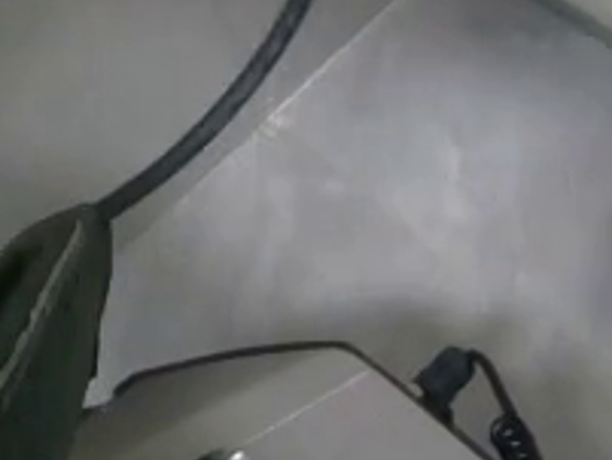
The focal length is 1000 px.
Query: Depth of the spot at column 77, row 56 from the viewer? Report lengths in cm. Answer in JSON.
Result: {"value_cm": 84.2}
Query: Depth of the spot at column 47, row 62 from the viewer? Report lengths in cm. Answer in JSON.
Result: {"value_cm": 82.7}
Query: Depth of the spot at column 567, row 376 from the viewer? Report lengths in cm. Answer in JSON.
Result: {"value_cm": 81.5}
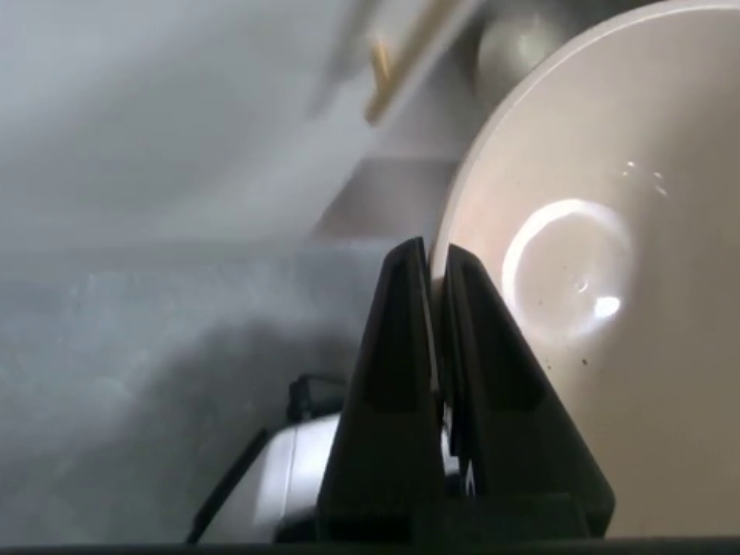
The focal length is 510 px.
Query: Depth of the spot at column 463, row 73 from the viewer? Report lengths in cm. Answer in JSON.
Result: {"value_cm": 50.1}
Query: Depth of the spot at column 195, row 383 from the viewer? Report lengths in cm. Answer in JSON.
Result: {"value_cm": 75.3}
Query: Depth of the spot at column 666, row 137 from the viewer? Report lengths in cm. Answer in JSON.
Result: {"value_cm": 15.4}
